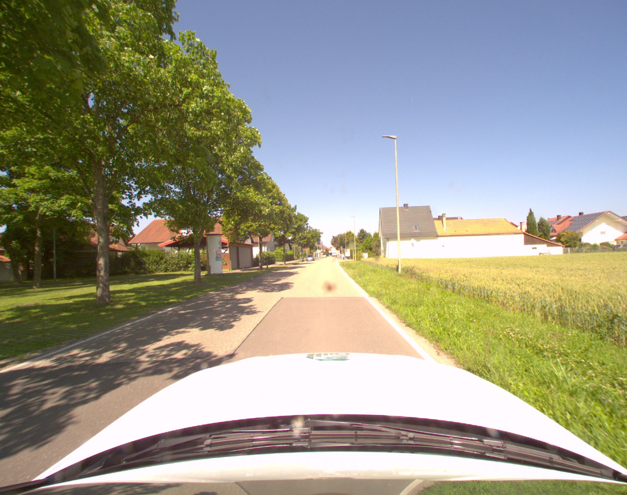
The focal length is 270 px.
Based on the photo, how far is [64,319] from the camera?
722 centimetres

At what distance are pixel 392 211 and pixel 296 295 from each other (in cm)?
4417

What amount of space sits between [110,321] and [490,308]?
9417 millimetres

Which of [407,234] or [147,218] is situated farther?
[407,234]

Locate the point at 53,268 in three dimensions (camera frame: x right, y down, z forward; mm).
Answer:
(-19055, 1542, 20522)

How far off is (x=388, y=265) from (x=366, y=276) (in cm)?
647

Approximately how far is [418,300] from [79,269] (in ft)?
99.7

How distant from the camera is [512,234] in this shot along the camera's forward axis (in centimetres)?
4483

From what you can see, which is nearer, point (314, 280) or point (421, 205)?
point (314, 280)

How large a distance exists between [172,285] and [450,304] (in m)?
14.0

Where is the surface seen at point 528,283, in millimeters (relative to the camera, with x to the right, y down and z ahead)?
(5648, 930, 6729)

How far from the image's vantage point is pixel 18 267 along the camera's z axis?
67.0ft

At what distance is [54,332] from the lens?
6.06 metres

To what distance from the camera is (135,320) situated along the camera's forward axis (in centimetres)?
709

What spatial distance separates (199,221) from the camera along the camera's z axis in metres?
12.8

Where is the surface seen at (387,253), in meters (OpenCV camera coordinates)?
(13.33, 0.99, 47.22)

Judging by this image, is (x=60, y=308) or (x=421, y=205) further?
(x=421, y=205)

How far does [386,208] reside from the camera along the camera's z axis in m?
50.8

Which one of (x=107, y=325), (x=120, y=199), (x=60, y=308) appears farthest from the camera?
(x=120, y=199)

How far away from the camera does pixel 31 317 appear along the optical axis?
7545 mm

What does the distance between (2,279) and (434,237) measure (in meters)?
52.8

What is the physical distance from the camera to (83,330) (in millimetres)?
6151

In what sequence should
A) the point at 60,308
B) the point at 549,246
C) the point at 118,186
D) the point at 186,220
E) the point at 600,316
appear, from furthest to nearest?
1. the point at 549,246
2. the point at 186,220
3. the point at 118,186
4. the point at 60,308
5. the point at 600,316
